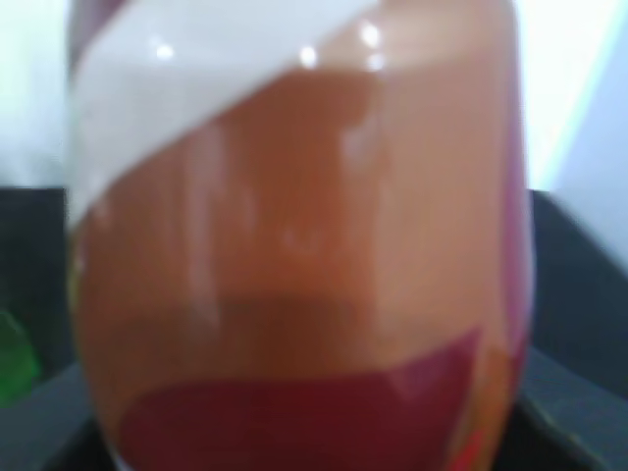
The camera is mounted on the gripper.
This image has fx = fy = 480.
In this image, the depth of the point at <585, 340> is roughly 24.2 centimeters.
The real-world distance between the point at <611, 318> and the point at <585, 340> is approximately 2.9 centimeters.
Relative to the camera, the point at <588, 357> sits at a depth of 23.9 centimeters.
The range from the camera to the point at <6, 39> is 35.0 centimeters.
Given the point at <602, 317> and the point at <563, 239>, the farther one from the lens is the point at <563, 239>.
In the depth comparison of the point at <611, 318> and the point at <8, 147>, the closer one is the point at <611, 318>.
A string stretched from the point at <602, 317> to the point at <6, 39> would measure 42.8 centimeters.
